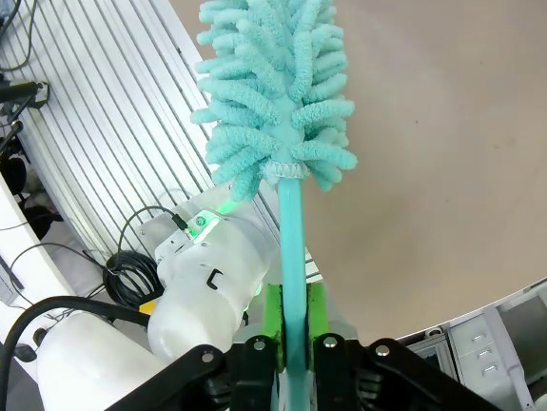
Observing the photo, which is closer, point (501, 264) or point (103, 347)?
point (103, 347)

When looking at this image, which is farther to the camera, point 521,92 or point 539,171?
point 539,171

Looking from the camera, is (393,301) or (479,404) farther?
(393,301)

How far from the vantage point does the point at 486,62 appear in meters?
0.300

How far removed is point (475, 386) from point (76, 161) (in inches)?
61.95

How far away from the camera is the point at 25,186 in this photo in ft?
2.012

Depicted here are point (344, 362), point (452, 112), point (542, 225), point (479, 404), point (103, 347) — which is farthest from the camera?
point (542, 225)

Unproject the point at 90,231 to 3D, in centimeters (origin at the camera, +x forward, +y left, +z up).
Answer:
(65.7, 38.7, -5.6)

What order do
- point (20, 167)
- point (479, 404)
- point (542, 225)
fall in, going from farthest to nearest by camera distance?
1. point (20, 167)
2. point (542, 225)
3. point (479, 404)

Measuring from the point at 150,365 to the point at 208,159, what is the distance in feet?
0.911

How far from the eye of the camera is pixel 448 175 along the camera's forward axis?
0.360 meters

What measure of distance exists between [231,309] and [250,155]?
359 millimetres

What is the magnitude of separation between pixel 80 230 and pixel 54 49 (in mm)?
381

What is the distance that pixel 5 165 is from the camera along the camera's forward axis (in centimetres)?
56.2

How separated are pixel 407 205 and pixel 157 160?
16.11 inches

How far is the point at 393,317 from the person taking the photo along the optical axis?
1.476ft

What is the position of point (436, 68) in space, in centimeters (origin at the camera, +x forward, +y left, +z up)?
(31.5, -17.2, 14.5)

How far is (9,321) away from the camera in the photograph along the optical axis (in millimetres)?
724

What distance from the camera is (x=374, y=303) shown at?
0.446 meters

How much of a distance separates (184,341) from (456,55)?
17.31 inches

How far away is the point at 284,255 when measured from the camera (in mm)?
127

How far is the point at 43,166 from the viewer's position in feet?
2.008

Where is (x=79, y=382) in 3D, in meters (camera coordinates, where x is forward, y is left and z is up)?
(0.254, 0.180, -0.165)
